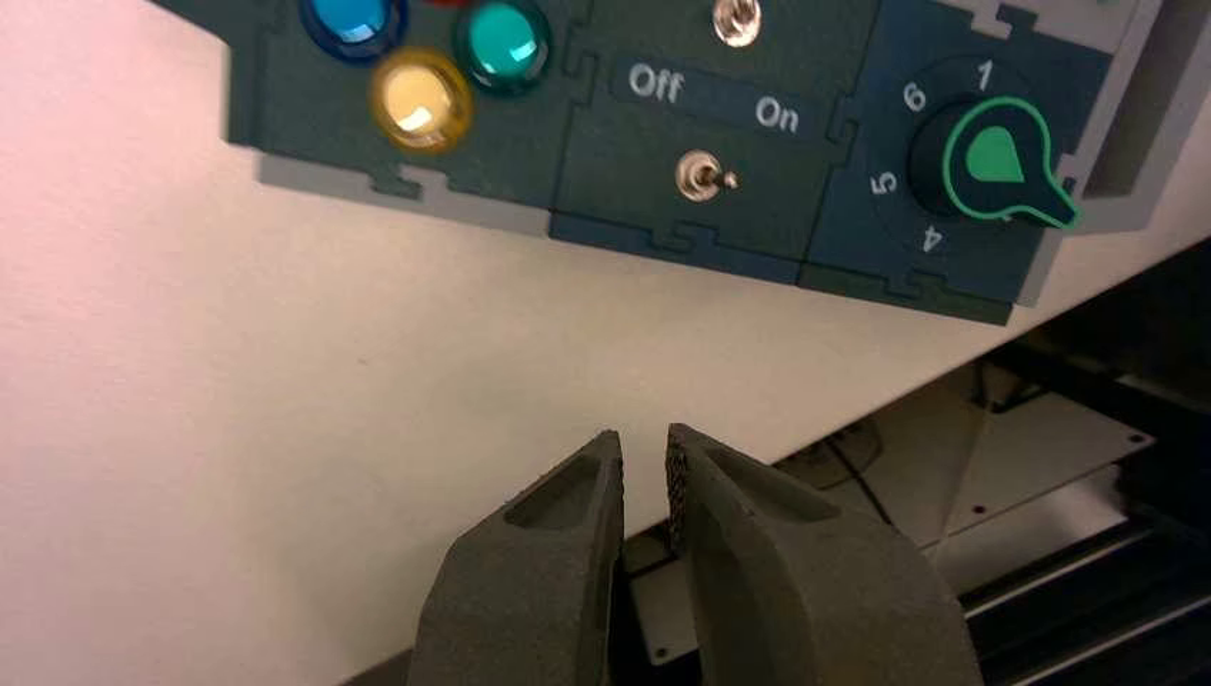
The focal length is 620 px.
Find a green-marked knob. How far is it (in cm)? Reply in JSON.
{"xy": [996, 160], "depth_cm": 22.5}
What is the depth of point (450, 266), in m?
0.316
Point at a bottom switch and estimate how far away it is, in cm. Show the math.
Location: (700, 175)
Opposite edges: (680, 159), (718, 192)
Size in the image = √((718 − 680)² + (192 − 159)²) = 50 px
Physical size ≈ 1.9 cm
Depth = focal length × physical size / size in the image = 620 × 1.9 / 50 = 23.6 cm
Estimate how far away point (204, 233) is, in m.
0.295
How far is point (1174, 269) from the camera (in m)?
0.375
